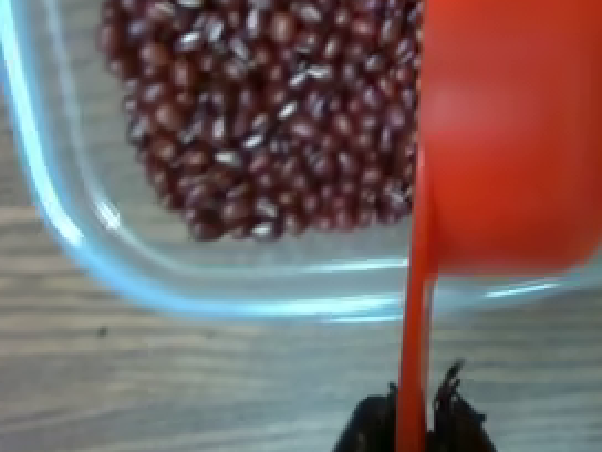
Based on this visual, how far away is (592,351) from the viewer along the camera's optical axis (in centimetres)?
21.7

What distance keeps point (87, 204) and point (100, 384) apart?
113mm

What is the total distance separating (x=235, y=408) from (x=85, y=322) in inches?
2.31

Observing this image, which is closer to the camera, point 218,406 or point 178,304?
point 178,304

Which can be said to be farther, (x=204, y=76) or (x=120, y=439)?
(x=120, y=439)

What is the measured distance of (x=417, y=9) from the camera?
0.170 metres

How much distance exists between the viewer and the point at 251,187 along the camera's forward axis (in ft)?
0.607

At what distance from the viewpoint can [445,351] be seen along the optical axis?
23.0cm

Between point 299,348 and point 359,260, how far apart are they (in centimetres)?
8.2

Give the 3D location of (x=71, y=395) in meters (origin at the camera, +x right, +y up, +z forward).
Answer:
(-0.077, -0.058, 0.271)

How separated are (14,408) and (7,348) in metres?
0.022

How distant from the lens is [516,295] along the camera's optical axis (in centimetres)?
21.9

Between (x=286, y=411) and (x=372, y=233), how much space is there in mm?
95

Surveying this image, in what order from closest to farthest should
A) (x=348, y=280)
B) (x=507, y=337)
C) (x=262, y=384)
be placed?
(x=348, y=280)
(x=507, y=337)
(x=262, y=384)

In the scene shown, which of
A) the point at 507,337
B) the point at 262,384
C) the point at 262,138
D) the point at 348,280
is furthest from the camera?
the point at 262,384

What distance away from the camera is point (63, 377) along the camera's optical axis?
0.886 ft

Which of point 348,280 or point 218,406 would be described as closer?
point 348,280

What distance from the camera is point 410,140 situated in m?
0.174

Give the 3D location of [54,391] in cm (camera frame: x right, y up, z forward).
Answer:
(-8.3, -5.6, 27.2)

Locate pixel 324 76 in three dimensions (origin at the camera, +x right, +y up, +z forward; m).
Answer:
(0.006, 0.037, 0.180)

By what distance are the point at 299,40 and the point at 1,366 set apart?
16.9 centimetres

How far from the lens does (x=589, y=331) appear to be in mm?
216

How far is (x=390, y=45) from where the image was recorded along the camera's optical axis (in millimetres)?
173
